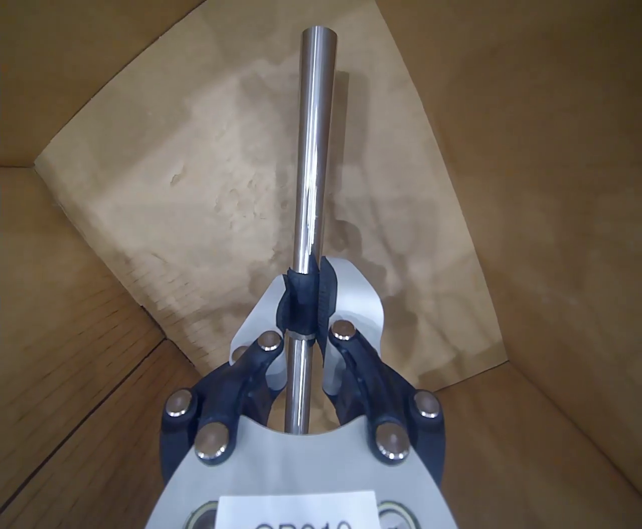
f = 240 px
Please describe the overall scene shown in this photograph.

A two-fingered robotic gripper with dark links and grey plates holds a shiny cylindrical metal rod between its fingertips. The view looks down into a brown, box-like enclosure with a lighter tan bottom. A partly visible white label is attached to the gripper.

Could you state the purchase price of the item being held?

The photo cannot show its price.

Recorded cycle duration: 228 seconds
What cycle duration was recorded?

The recorded cycle duration was 228 seconds.

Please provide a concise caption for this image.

Robotic gripper grasping a shiny metal rod

What is the depth value of the point at pixel x=201, y=175? (in cm) Answer in a sentence.

Judging by eye, the point at pixel x=201, y=175 is 14.6 centimeters from the camera.

